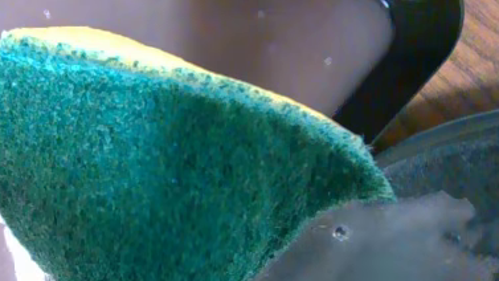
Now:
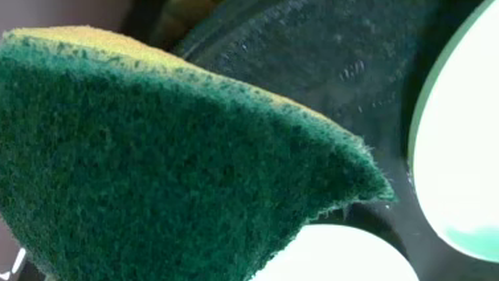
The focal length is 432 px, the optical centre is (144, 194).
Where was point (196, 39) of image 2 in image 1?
[383, 155]
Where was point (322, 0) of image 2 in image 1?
out of view
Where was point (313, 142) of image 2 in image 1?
on the gripper
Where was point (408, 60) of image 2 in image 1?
out of view
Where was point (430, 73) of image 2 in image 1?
out of view
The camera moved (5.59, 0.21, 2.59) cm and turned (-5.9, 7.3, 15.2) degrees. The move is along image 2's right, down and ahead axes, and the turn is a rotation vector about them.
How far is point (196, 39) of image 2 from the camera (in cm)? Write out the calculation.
In image 1: (383, 155)
Lens distortion: small
Corrected for the turn = (383, 155) rotated by (5.9, -7.3, -15.2) degrees = (297, 61)
Disparity in x = 297 - 196 = 101 px
Pixels from centre = 297 - 144 = 153 px
Depth = (focal length * move right - pixels from centre * move ahead) / disparity = (432 * 5.59 - 153 * 2.59) / 101 = (2414.88 - 396.27) / 101 = 2018.61 / 101 = 20.0 cm
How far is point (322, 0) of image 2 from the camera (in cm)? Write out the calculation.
In image 1: out of view, so can't triangulate
Depth by eye ~ 21.0 cm
